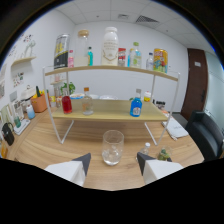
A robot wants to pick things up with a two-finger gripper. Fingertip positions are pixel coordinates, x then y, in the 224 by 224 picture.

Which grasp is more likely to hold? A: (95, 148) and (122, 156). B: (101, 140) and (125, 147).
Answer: B

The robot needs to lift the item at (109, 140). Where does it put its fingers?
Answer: [[100, 142], [126, 144]]

